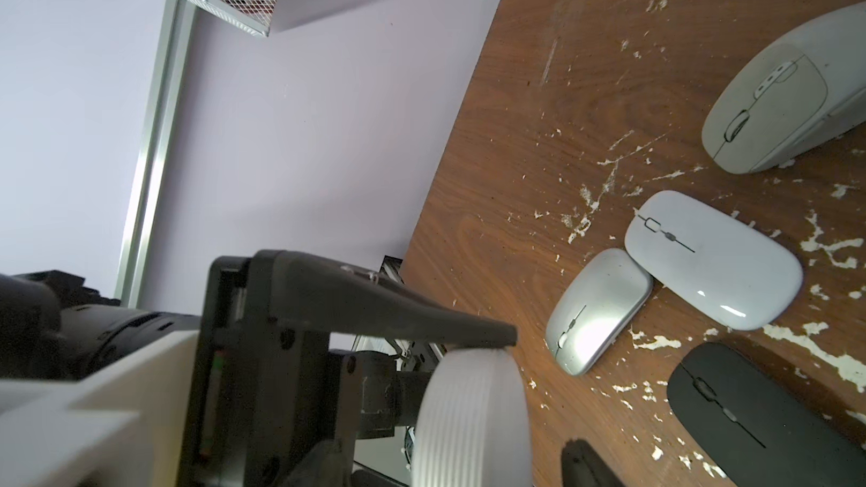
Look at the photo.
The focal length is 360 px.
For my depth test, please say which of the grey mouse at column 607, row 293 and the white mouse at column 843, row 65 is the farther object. The grey mouse.
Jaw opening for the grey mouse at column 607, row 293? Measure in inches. Approx. 2.1 in.
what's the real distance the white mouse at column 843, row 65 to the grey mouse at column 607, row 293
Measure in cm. Approx. 17.8 cm.
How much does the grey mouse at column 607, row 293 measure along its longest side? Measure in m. Approx. 0.101 m.
